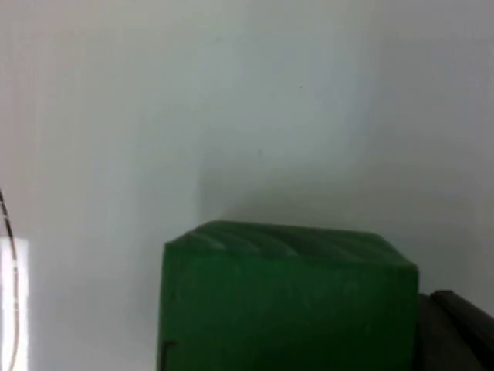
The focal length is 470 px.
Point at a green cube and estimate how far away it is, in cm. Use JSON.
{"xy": [259, 297], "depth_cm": 9.4}
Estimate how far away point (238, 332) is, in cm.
9.4
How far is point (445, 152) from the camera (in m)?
0.133
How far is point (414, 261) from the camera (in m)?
0.135
